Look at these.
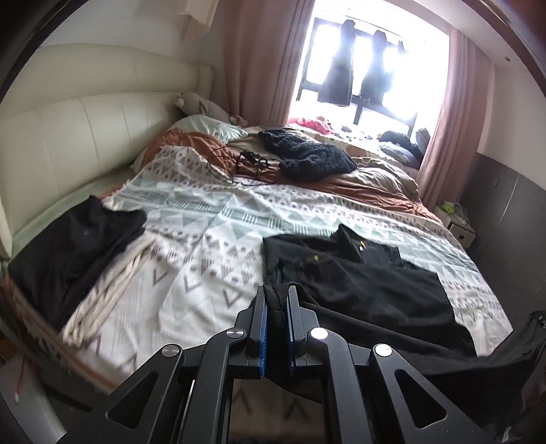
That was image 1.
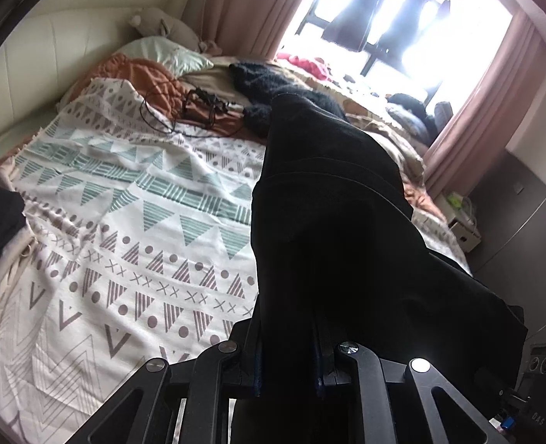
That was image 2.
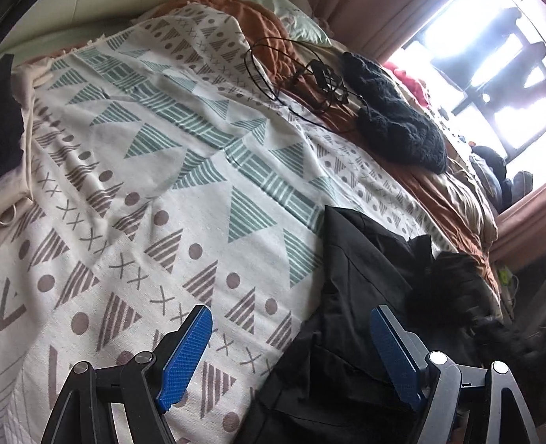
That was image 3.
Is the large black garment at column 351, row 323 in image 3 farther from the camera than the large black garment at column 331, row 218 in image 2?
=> yep
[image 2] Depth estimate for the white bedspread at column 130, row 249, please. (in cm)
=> 32.9
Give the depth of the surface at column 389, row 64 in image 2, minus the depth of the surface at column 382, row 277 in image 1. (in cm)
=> 132.1
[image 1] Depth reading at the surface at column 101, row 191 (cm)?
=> 62.3
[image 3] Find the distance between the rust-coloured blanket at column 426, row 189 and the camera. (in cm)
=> 63.3
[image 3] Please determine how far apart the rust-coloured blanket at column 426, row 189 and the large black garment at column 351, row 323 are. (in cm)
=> 59.7
